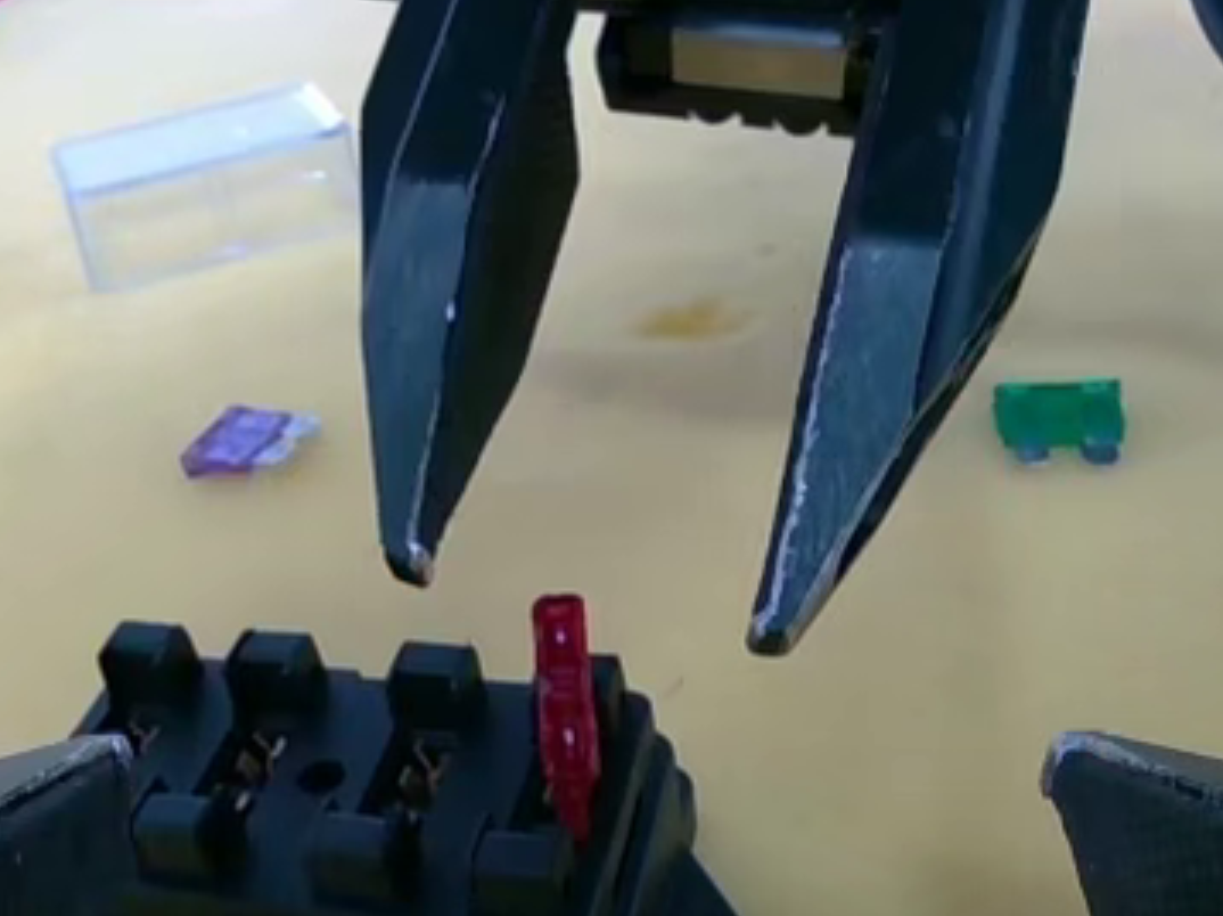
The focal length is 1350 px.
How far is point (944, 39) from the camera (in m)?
0.11
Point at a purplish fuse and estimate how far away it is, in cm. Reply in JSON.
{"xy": [247, 442], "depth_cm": 24.0}
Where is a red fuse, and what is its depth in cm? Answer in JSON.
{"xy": [565, 712], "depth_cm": 12.0}
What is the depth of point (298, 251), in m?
0.31
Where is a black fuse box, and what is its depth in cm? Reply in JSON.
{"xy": [397, 883], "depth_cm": 12.5}
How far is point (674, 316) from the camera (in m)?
0.26
